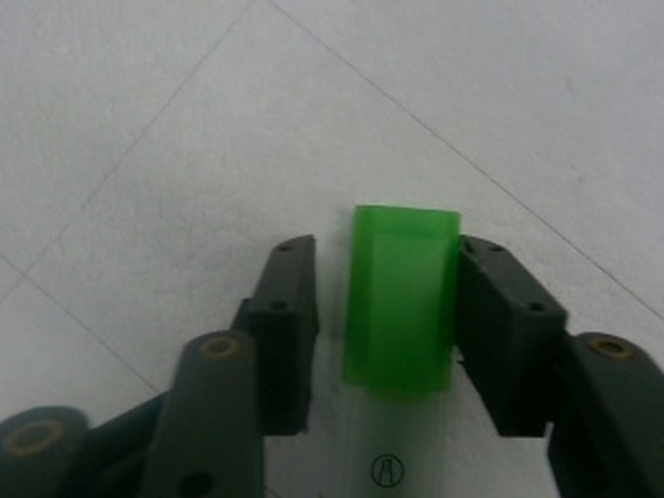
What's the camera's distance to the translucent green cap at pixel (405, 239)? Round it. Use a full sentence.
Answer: In this image, the depth of the translucent green cap at pixel (405, 239) is roughly 3 in.
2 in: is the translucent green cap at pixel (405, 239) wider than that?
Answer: no
